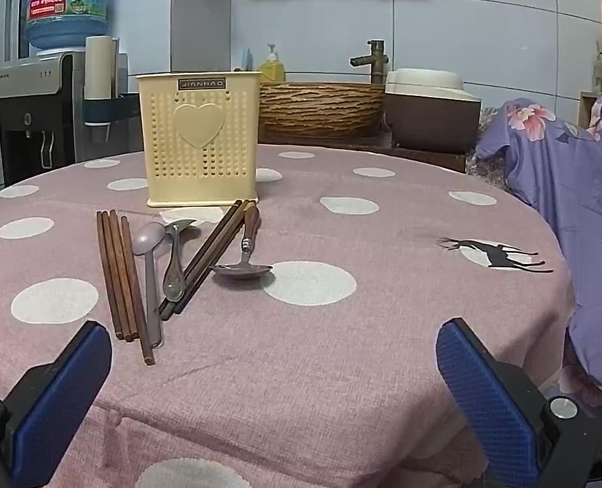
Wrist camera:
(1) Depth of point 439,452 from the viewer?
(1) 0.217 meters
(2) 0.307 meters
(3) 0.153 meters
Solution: 1
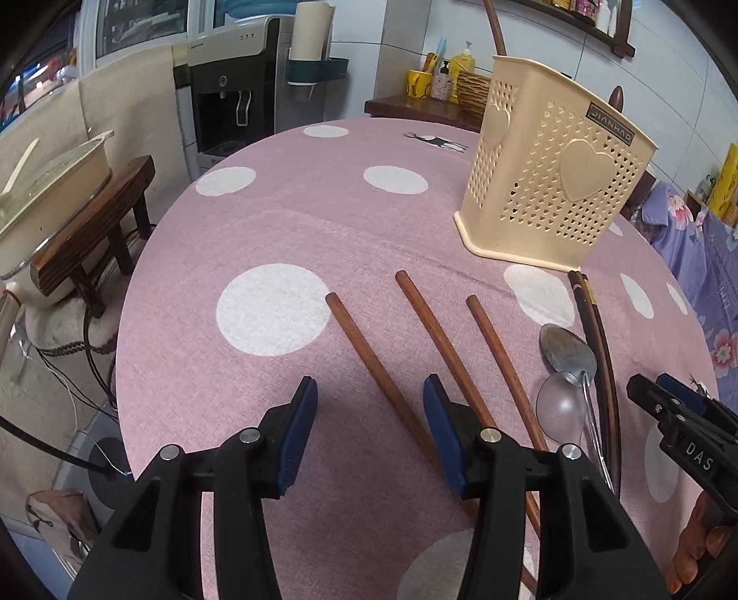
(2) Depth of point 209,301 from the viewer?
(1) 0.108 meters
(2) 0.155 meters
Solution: 2
